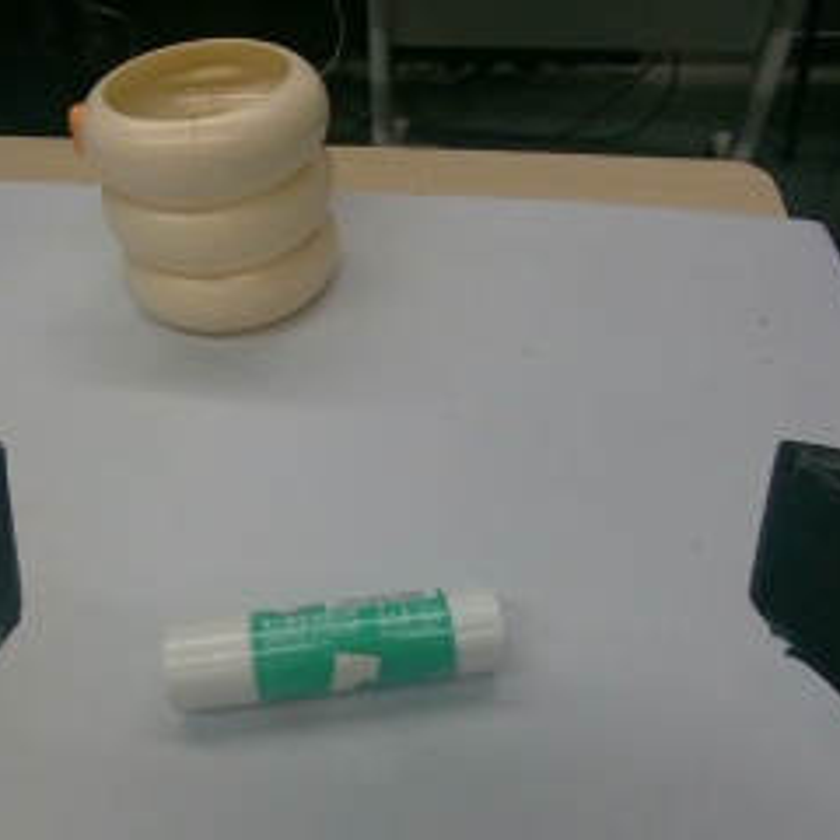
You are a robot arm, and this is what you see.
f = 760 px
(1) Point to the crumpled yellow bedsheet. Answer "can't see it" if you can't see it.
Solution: can't see it
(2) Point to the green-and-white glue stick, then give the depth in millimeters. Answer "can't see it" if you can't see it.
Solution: (330, 642), 211 millimetres
